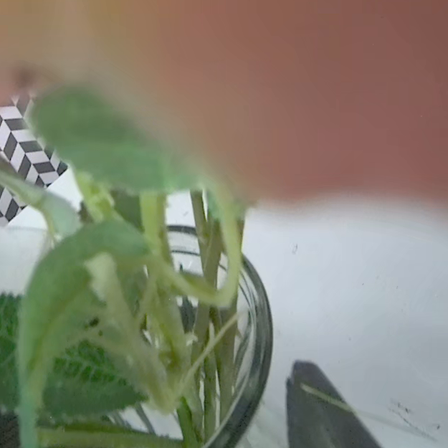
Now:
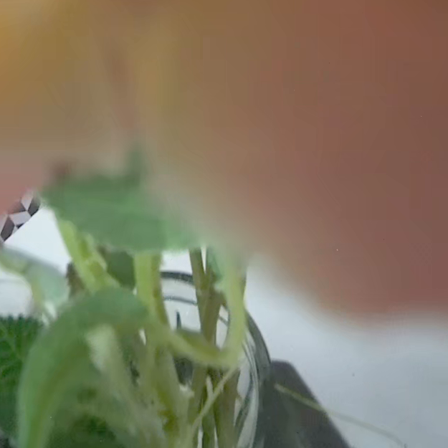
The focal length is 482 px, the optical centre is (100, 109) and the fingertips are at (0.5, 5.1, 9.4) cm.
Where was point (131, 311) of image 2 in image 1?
[132, 246]
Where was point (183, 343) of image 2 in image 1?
[183, 282]
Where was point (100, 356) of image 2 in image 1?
[100, 283]
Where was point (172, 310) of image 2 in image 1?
[177, 259]
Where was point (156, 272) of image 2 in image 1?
[162, 218]
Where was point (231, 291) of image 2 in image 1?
[229, 233]
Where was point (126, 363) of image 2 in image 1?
[125, 293]
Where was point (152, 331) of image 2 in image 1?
[154, 268]
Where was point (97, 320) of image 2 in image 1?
[98, 250]
